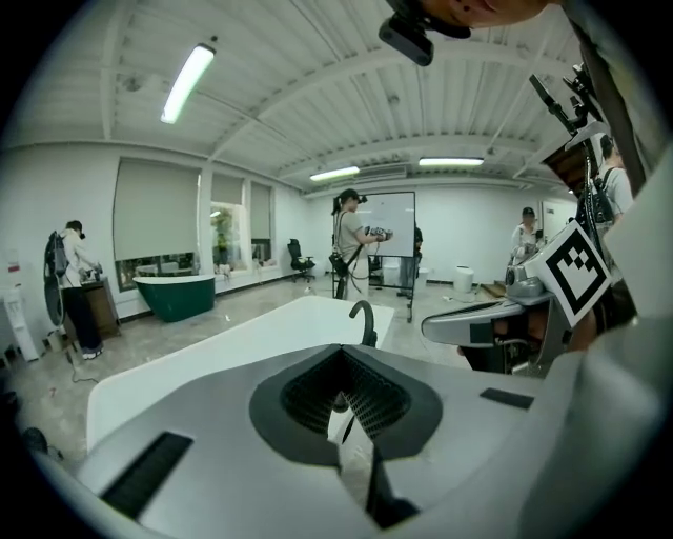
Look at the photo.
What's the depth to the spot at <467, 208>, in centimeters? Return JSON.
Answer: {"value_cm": 310}
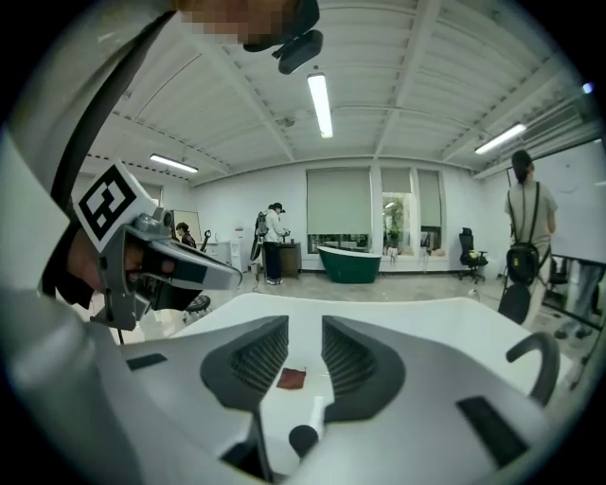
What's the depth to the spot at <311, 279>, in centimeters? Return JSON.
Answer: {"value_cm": 288}
